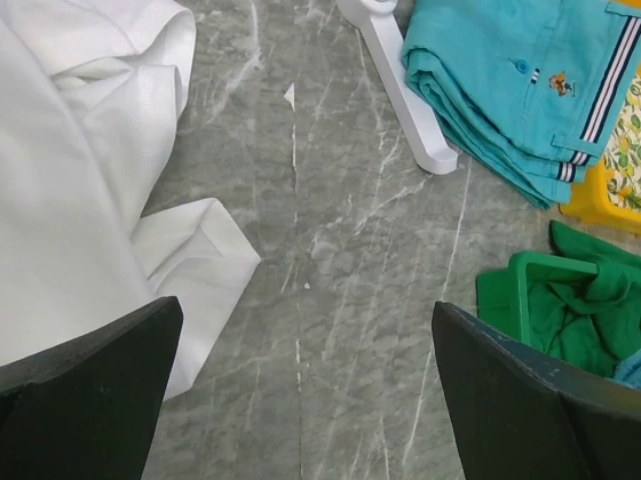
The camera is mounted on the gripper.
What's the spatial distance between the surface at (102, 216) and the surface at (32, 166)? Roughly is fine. Approximately 4cm.
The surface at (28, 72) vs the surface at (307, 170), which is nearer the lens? The surface at (28, 72).
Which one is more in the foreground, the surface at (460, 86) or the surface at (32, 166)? The surface at (32, 166).
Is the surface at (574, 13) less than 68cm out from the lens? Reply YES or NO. YES.
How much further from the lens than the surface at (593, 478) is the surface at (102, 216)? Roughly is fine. Approximately 18cm.
